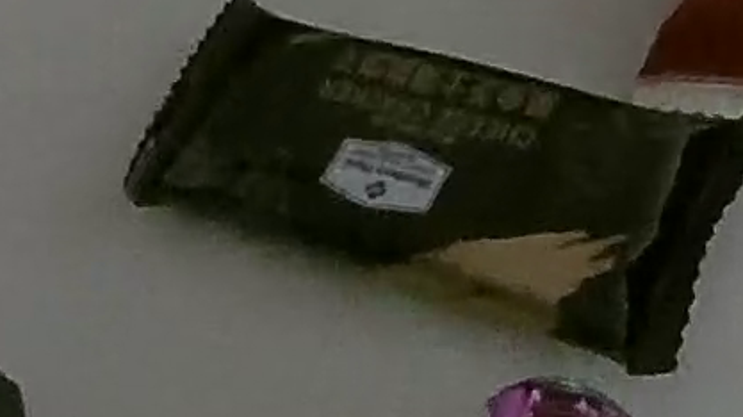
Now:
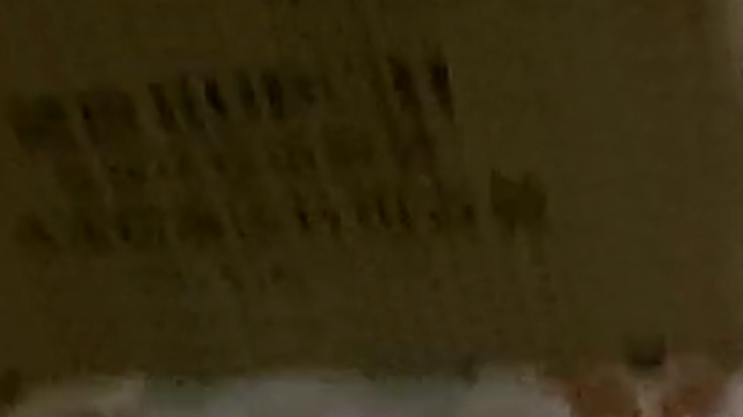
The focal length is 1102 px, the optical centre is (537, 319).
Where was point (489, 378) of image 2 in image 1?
out of view
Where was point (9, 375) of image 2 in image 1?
out of view
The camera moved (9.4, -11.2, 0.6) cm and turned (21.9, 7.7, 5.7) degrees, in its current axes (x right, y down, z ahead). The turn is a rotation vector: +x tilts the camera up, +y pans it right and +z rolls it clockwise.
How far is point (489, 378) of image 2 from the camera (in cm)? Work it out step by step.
Same point in image 1: out of view, so can't triangulate
Estimated depth ≈ 27.1 cm
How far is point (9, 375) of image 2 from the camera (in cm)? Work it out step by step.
Same point in image 1: out of view, so can't triangulate
Estimated depth ≈ 28.8 cm
